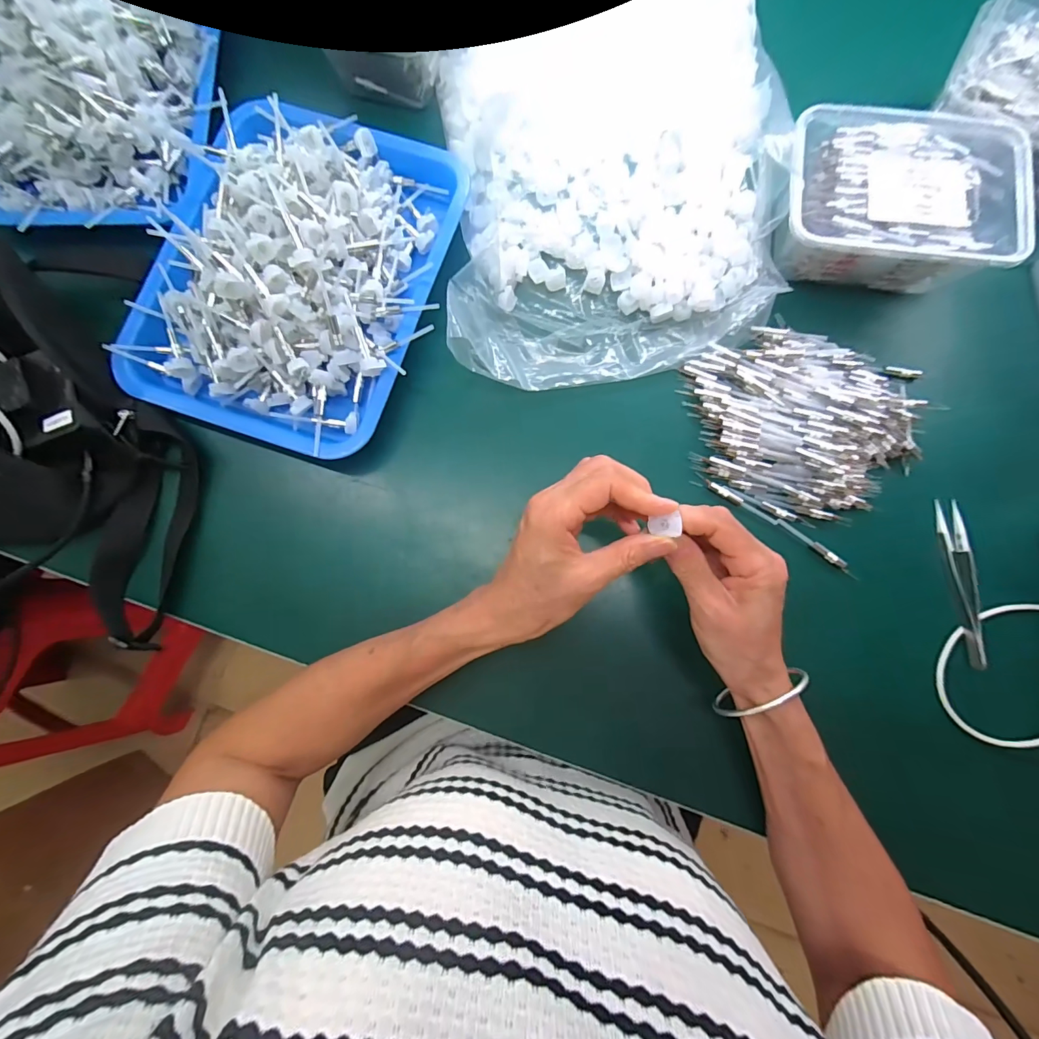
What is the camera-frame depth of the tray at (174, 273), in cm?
35.5
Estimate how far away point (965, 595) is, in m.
0.330
